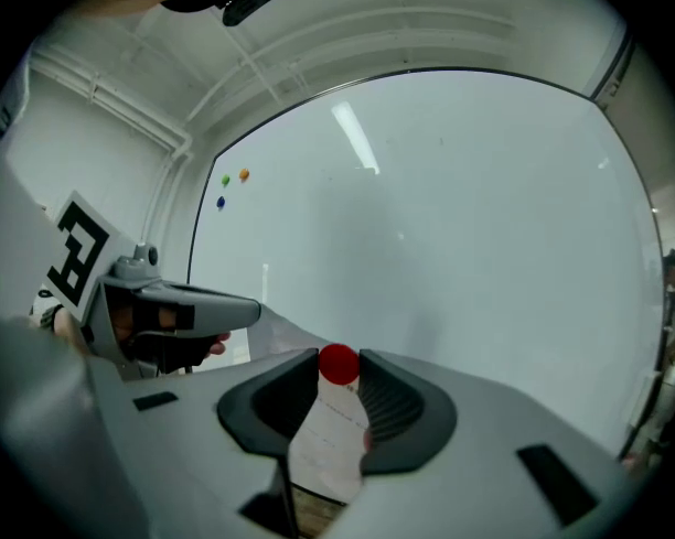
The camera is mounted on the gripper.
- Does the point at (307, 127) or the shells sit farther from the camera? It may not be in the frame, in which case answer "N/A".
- N/A
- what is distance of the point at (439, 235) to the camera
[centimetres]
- 17.0 cm
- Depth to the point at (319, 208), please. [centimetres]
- 23.4 cm
